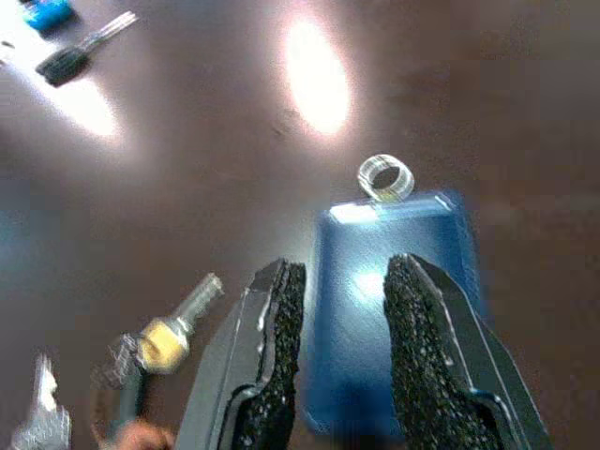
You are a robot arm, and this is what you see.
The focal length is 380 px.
Does the spot at (x=307, y=239) lie beyond 10in of the camera? Write 1 for yes and 0 for no.

0

What is the direct line distance between the blue card tag located at (x=349, y=319) and the spot at (x=398, y=22)?

Approximately 9.1in.

